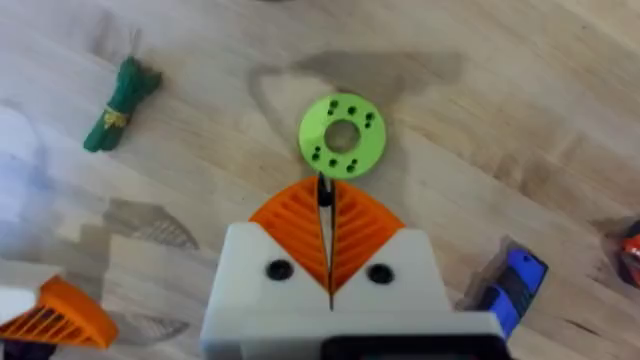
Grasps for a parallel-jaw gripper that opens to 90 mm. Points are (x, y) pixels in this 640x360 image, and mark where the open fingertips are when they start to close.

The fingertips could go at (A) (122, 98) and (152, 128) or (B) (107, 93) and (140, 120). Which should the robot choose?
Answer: B

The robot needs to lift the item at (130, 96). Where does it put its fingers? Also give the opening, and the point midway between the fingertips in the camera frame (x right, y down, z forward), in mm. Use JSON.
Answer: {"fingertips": [[103, 96], [141, 122]], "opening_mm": 42, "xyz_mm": [-204, -66, 369]}

